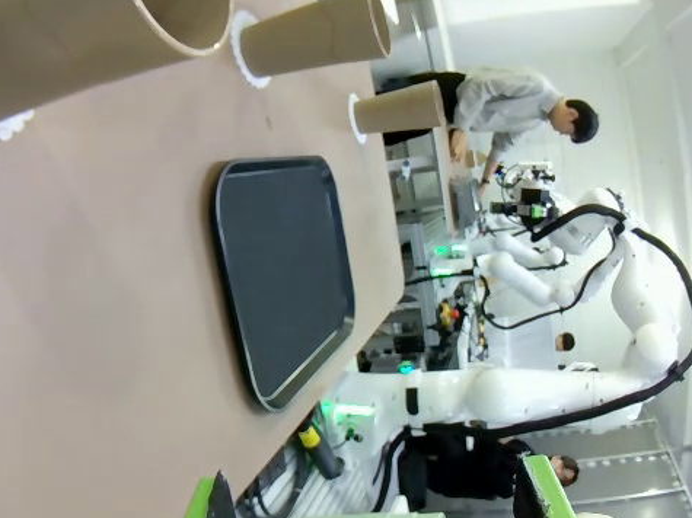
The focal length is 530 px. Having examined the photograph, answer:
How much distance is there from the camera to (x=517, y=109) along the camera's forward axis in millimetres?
2271

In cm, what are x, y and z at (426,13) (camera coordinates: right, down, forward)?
(59.5, -183.7, 366.6)

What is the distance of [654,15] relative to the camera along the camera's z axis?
3.162 meters

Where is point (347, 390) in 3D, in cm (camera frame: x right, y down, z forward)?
(0.3, 27.1, 107.6)

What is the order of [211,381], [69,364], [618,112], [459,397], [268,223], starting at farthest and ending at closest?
1. [618,112]
2. [459,397]
3. [268,223]
4. [211,381]
5. [69,364]

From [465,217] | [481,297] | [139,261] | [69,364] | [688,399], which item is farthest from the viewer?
[688,399]

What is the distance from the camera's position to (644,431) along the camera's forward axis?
4.115 meters

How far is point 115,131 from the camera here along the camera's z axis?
0.367 m

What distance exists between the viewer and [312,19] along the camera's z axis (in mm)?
533

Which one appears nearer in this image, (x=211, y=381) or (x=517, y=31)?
(x=211, y=381)

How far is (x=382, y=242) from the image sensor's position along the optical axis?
1.060m

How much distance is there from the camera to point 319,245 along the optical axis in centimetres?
73.0

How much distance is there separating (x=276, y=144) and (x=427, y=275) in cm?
197.3

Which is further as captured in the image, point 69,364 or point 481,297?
point 481,297

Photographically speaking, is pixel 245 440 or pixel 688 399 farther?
pixel 688 399

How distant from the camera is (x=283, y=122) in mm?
662

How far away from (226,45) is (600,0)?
3817 millimetres

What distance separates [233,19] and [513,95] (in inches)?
76.91

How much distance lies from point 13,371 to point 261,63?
43.7 cm

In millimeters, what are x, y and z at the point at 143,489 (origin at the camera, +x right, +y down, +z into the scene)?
(-149, 168, 345)

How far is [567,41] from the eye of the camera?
4036mm

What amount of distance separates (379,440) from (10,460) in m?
0.902

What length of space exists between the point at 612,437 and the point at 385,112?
4370 millimetres
